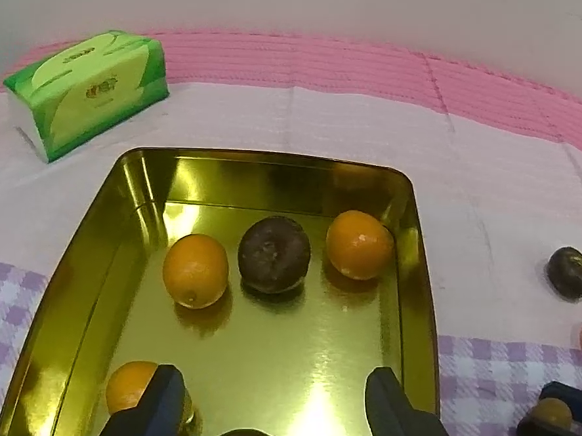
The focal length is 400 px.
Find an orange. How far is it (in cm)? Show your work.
Location: (360, 246)
Edge pixels: (331, 224), (384, 267)
Size in pixels = √((384 − 331)² + (267 − 224)²) = 68 px
Physical size ≈ 3.8 cm
Depth = focal length × physical size / size in pixels = 400 × 3.8 / 68 = 22.4 cm
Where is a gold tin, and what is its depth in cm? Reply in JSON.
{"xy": [279, 368], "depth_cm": 20.1}
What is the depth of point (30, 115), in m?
0.267
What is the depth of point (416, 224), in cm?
19.5
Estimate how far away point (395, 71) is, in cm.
39.6
